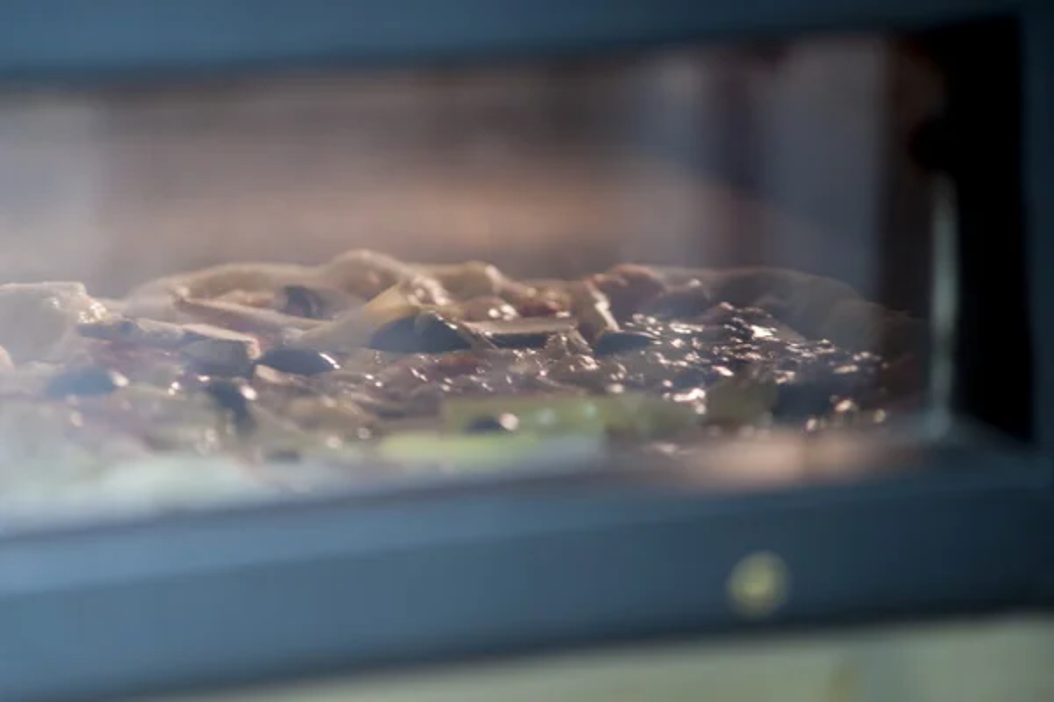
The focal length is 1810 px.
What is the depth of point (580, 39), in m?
0.347
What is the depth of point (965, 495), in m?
0.367
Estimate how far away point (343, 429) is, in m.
0.381
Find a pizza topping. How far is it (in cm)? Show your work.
Position in the image: (85, 383)
Edge pixels: (44, 390), (127, 379)
Apparent span = sqrt((127 - 44)^2 + (390 - 379)^2) = 84 px
Actual span ≈ 1.8 cm
Depth = focal length * actual span / apparent span = 1810 * 1.8 / 84 = 38.8 cm
